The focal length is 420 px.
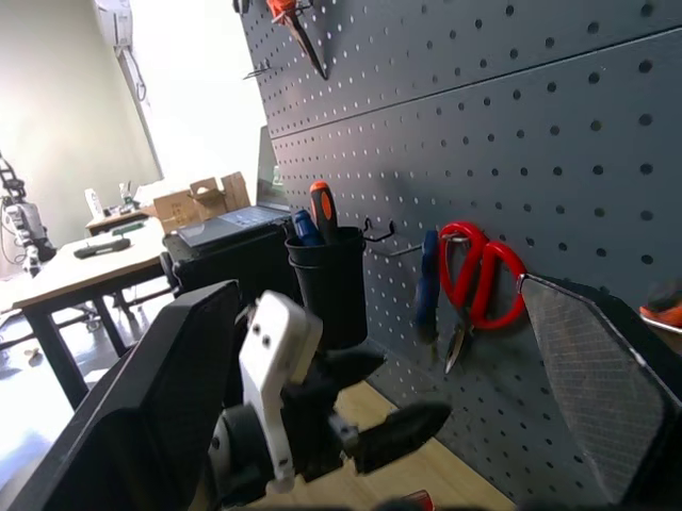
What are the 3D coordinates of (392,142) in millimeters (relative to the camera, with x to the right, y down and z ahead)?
(52, -104, 385)

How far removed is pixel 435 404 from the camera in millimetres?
269

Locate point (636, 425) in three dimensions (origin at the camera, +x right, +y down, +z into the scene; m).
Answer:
(0.047, 0.027, 0.065)

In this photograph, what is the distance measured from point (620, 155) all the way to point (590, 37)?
0.202 ft

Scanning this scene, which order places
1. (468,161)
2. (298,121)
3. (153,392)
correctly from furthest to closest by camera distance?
(298,121) → (468,161) → (153,392)

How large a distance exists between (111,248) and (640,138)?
1436 mm

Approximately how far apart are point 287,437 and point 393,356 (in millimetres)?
300

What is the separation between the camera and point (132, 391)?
0.209ft

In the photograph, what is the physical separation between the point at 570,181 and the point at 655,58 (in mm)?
73

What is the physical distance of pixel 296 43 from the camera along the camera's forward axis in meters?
0.482

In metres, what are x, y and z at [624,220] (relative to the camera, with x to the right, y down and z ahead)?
(0.156, -0.019, 0.225)

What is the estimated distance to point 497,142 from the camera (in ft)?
0.922

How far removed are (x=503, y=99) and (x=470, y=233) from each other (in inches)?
3.95

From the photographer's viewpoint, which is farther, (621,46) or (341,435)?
(341,435)

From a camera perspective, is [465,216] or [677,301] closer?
[677,301]

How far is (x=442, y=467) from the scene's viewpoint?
1.475ft

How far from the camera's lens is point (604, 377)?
0.073 m

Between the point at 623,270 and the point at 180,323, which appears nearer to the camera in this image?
the point at 180,323

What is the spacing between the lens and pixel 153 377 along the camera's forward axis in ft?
0.216

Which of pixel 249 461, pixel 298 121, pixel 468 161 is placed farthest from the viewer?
pixel 298 121

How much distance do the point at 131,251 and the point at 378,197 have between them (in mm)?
1053

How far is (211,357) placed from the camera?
84mm

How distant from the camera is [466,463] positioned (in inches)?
17.68
